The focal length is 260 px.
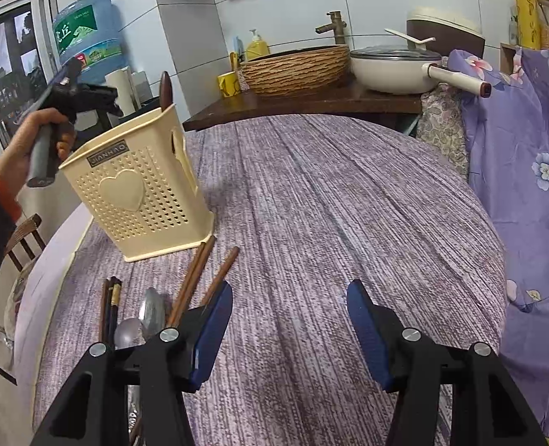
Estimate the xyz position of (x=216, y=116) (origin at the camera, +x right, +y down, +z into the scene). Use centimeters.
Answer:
(-19.4, -34.9, 78.0)

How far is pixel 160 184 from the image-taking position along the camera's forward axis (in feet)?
0.77

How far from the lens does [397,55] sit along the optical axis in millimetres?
483

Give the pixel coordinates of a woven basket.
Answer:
(297, 66)

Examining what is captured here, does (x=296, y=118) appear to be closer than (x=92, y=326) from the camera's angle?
No

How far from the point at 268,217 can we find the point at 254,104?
0.61 m

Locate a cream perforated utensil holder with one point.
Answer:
(143,189)

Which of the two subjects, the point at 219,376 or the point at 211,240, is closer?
the point at 219,376

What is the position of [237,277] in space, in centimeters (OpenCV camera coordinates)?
(-3.6, 5.3, 24.4)

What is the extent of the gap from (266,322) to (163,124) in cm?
19.5

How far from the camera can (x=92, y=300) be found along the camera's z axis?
258mm

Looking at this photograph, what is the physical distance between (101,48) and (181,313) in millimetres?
957

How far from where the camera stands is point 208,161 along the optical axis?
0.47 metres

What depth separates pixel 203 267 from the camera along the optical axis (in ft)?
0.86

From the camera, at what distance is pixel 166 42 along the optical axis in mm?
691

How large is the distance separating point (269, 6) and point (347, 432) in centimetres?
128.5

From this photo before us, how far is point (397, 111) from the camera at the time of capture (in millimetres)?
587

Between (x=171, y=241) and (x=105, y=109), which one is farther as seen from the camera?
(x=105, y=109)

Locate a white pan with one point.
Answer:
[397, 70]

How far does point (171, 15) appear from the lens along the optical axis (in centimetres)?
65.7

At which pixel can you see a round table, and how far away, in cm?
[330,209], 29.0 cm

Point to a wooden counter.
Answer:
[309,103]

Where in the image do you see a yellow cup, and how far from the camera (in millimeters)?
(228, 84), 971 millimeters
